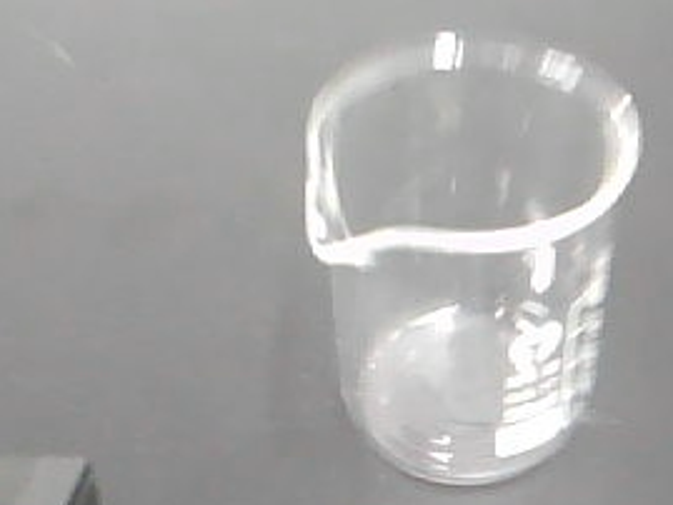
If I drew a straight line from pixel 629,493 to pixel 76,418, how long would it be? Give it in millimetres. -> 96
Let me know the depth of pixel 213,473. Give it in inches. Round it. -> 8
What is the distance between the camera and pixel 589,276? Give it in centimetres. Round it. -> 19
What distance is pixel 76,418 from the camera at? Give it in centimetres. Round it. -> 22
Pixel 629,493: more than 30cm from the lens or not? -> no
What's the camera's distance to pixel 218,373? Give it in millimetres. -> 229
